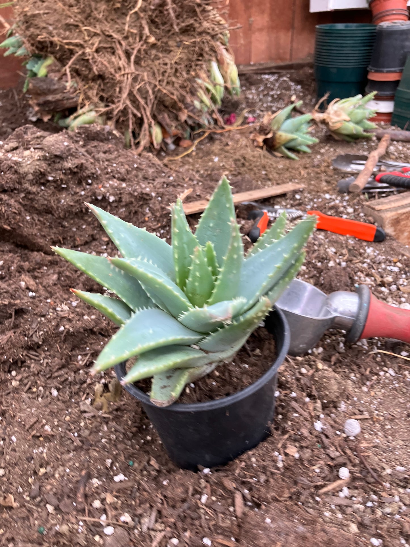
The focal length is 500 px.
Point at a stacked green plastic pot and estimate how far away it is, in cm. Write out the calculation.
Position in the image: (342, 58)
Edge pixels: (332, 100), (351, 23)
Apparent span = √((351 - 332)² + (100 - 23)²) = 79 px
Actual span ≈ 17.9 cm
Distance from the camera = focal length · actual span / apparent span = 500 · 17.9 / 79 = 113.3 cm
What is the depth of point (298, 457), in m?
0.464
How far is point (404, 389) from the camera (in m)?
0.537
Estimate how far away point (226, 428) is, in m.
0.440
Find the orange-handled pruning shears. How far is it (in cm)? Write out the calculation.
Position in the image: (321, 224)
Edge pixels: (247, 217), (384, 231)
Apparent span = √((384 - 247)² + (231 - 217)²) = 138 px
Actual span ≈ 19.6 cm
Distance from the camera = focal length · actual span / apparent span = 500 · 19.6 / 138 = 71.0 cm
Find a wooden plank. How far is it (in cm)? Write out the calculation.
Position in the image: (246, 196)
Edge pixels: (184, 209), (303, 184)
Apparent span = √((303 - 184)² + (209 - 184)²) = 122 px
Actual span ≈ 19.0 cm
Distance from the camera = focal length · actual span / apparent span = 500 · 19.0 / 122 = 77.9 cm
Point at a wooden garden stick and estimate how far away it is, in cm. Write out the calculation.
Position in the image: (369, 165)
Edge pixels: (353, 191), (388, 135)
Apparent span = √((388 - 353)² + (191 - 135)²) = 66 px
Actual span ≈ 11.2 cm
Distance from the camera = focal length · actual span / apparent span = 500 · 11.2 / 66 = 84.8 cm
